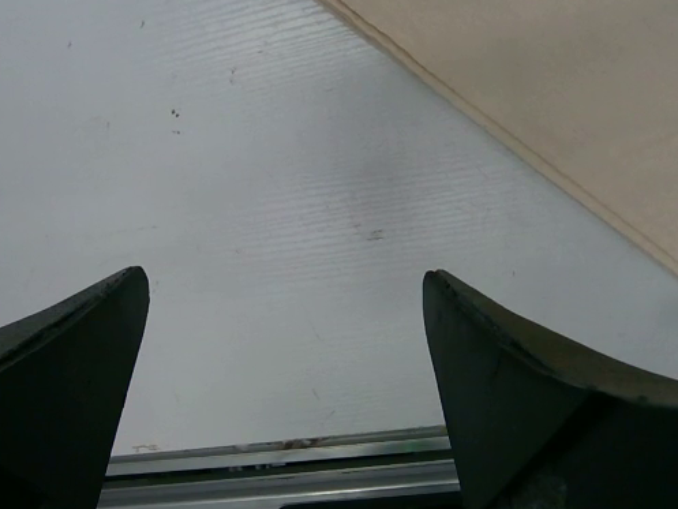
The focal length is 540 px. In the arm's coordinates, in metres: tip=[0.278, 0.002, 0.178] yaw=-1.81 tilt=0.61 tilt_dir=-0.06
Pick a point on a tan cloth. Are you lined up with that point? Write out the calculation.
Tan cloth: at (572, 12)
Where the gripper would land if lowered vertically: (334, 168)
Gap right in the image ≈ 0.117 m
Gap up in the image ≈ 0.083 m
Image right, in the arm's axes = (cos(yaw), sin(yaw)) = (cos(-1.81), sin(-1.81)) = (-0.237, -0.972)
Image up, in the arm's axes = (-sin(yaw), cos(yaw)) = (0.972, -0.237)
Move = gap right * image right + gap up * image up = 0.117 * (-0.237, -0.972) + 0.083 * (0.972, -0.237) = (0.053, -0.133) m
Goal = tip + move = (0.278, 0.002) + (0.053, -0.133) = (0.331, -0.131) m
Length of the move = sqrt(0.053^2 + (-0.133)^2) = 0.143 m
Lined up (within 0.02 m)? 0.143 >= 0.02, so no
